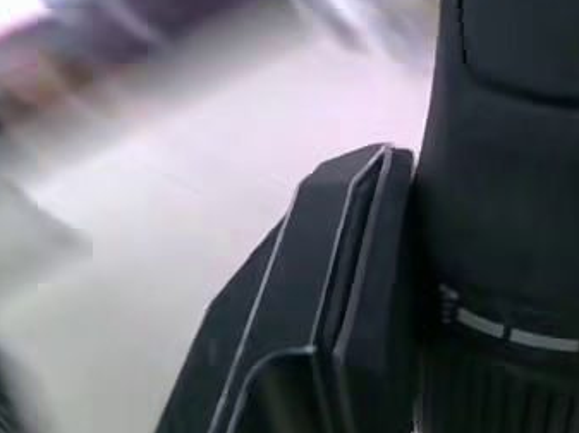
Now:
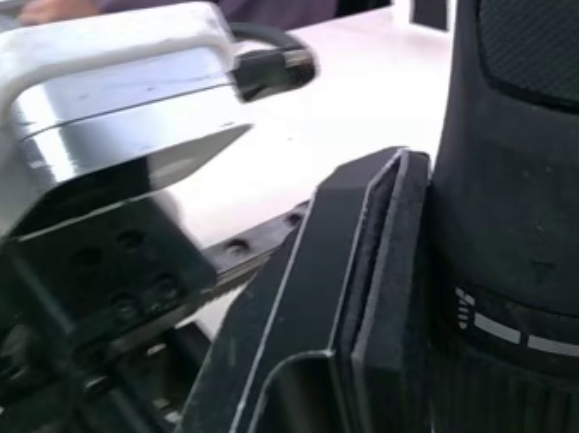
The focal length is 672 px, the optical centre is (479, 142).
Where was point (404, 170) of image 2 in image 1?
on the gripper
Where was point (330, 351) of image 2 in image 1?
on the gripper
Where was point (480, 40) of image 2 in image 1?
on the gripper
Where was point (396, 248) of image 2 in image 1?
on the gripper
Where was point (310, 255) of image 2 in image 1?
on the gripper
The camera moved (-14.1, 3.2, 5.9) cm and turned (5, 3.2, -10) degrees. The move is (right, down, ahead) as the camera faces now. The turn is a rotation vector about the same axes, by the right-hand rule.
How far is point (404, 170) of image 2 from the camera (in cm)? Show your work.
Match in image 1: it moves with the camera, so can't triangulate
Depth ≈ 8.5 cm
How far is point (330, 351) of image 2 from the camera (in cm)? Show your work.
Match in image 1: it moves with the camera, so can't triangulate
Depth ≈ 5.7 cm
